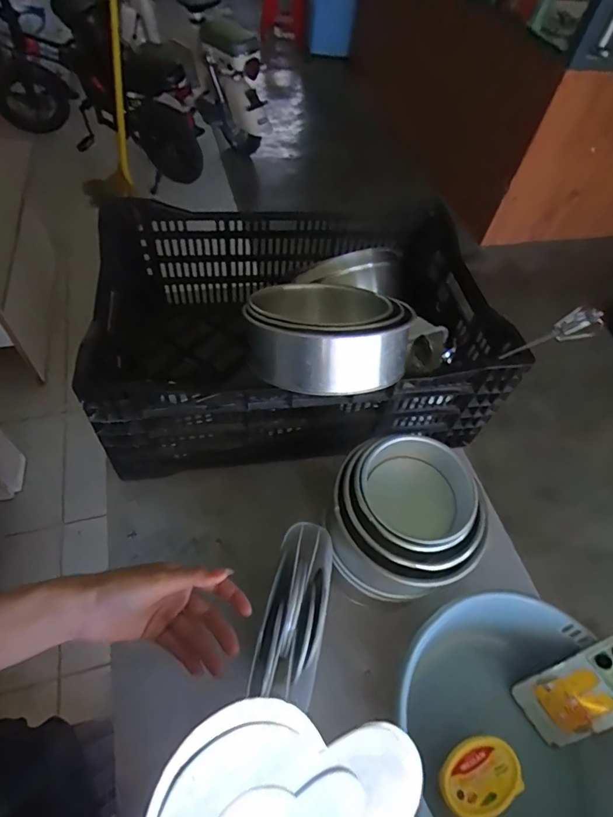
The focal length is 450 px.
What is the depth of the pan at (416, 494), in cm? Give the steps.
Edge pixels: (355, 493), (478, 493)
Actual size ≈ 15.1 cm
Size in pixels = 478 - 355 = 123 px
Distance from the camera = focal length * actual size / size in pixels = 450 * 15.1 / 123 = 55.2 cm
